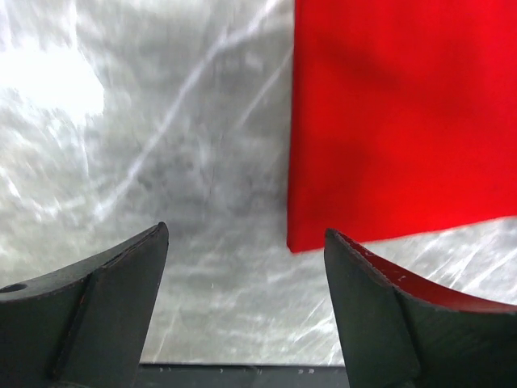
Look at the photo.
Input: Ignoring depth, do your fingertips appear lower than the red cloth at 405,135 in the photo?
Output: Yes.
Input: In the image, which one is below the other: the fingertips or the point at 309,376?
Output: The point at 309,376.
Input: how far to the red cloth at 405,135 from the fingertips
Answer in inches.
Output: Roughly 4.2 in.
